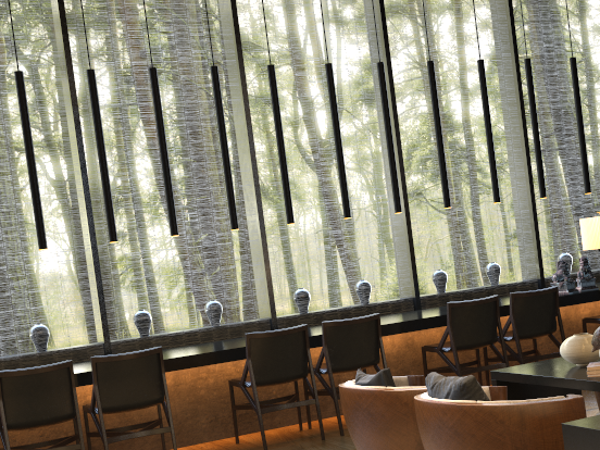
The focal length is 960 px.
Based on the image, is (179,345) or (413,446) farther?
(179,345)

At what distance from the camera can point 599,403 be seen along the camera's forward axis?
222 inches

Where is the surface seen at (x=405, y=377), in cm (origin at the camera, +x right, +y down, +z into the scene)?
(59, 85, 528)

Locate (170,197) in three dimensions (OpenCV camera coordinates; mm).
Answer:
(-965, -201, 7372)

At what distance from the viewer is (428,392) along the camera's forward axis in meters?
4.21

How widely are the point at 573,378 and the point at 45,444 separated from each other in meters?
3.65

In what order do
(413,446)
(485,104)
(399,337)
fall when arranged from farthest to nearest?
(485,104), (399,337), (413,446)

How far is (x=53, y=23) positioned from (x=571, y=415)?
608 centimetres

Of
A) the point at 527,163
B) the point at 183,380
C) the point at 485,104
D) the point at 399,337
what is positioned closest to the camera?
the point at 183,380

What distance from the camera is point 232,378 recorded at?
7.07 m

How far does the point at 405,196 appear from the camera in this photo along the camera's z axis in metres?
9.42

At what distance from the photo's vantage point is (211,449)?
6.96 metres

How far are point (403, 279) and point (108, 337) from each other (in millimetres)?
2891

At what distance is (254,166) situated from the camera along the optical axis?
8882mm

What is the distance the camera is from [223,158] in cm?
756

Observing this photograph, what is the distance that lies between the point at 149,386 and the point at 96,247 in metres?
2.20

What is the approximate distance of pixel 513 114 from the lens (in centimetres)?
1011

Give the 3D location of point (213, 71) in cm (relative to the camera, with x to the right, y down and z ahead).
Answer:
(-65, -117, 758)

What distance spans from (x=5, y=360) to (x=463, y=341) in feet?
12.2

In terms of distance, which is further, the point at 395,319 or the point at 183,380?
the point at 395,319

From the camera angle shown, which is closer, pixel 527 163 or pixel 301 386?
pixel 301 386

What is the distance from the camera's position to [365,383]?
4806 millimetres

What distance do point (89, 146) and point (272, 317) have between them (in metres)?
13.5
